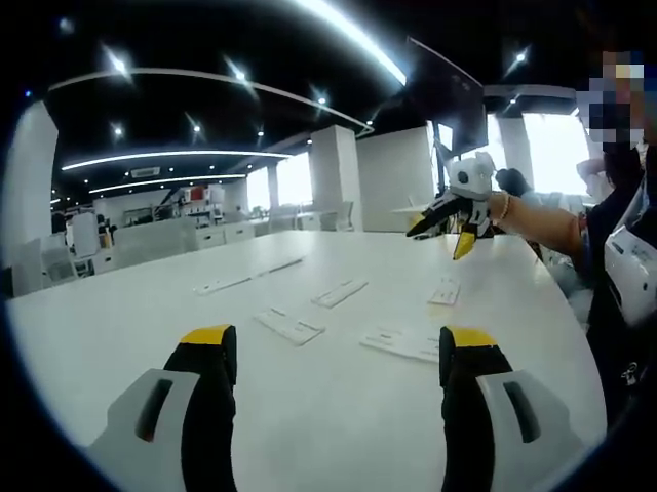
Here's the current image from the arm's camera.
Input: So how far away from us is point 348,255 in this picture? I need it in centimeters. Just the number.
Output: 57.8
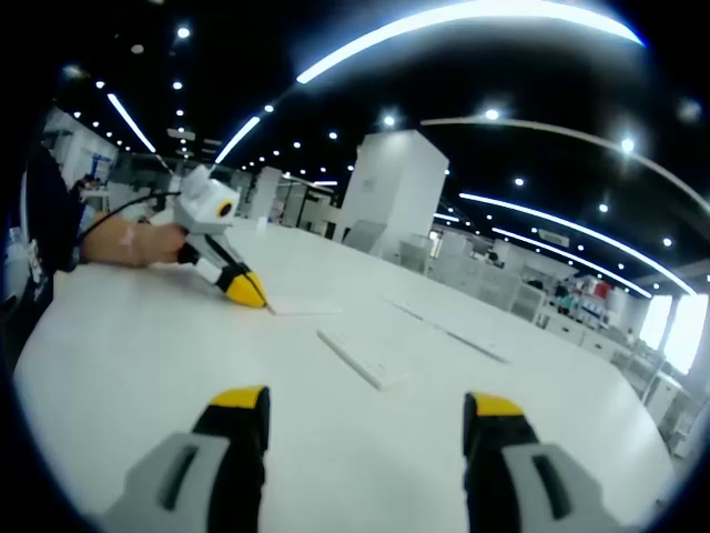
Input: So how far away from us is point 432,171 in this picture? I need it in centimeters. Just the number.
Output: 317.0
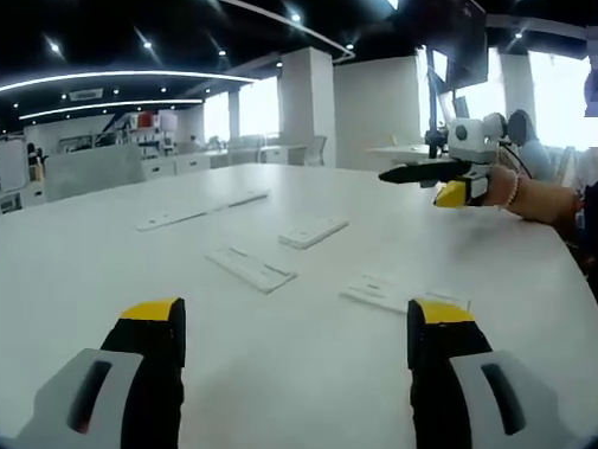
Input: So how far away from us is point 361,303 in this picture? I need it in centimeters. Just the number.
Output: 20.5
